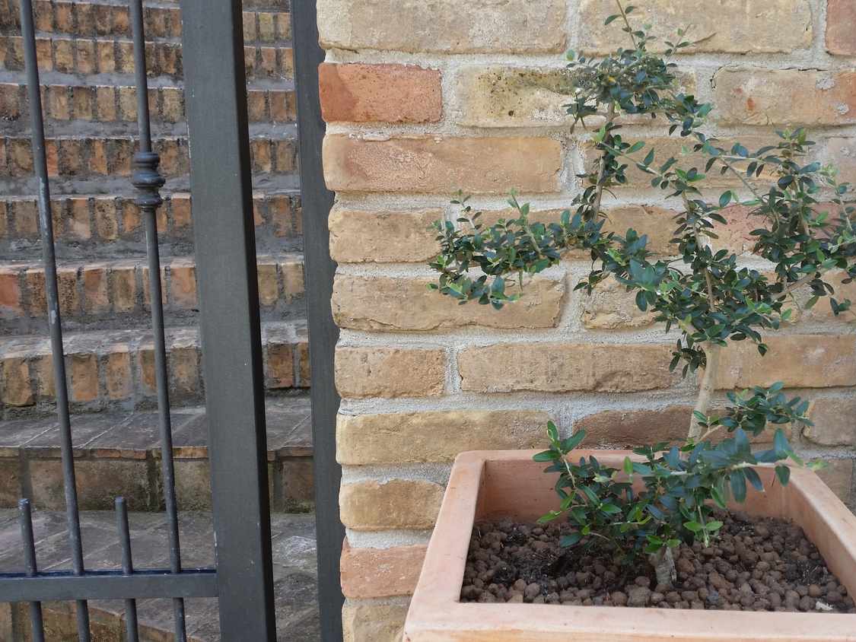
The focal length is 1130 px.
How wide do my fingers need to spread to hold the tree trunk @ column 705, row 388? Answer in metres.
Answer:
0.014 metres
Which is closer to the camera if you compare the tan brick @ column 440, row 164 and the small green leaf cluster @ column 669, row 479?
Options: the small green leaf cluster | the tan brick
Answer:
the small green leaf cluster
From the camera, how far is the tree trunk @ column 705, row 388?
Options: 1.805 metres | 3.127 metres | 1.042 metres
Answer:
1.042 metres
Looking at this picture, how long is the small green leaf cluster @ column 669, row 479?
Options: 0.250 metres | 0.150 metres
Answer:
0.250 metres
